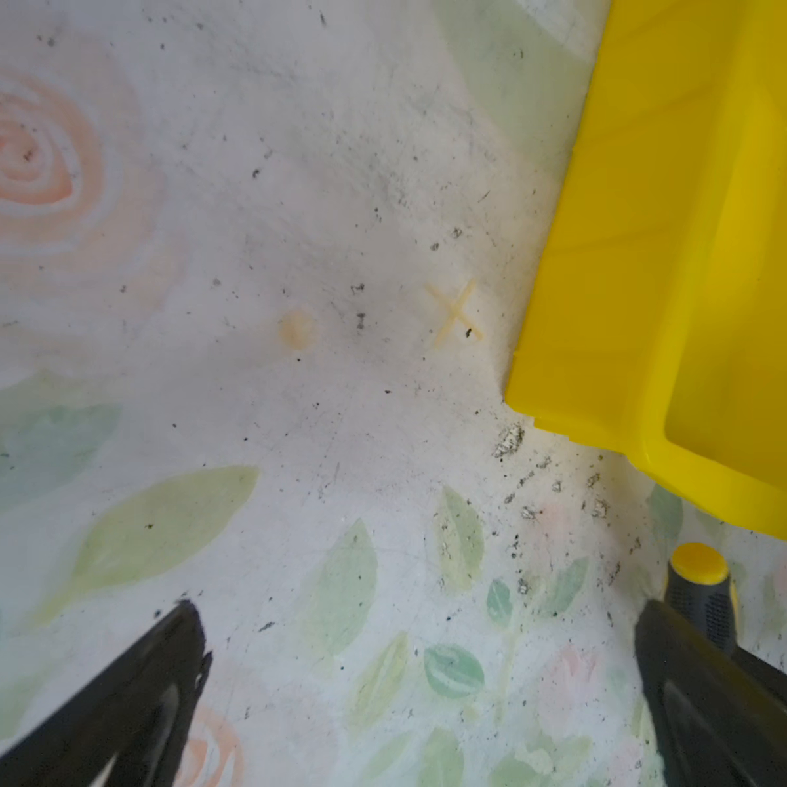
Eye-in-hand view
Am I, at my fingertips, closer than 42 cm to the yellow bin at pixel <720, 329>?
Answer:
Yes
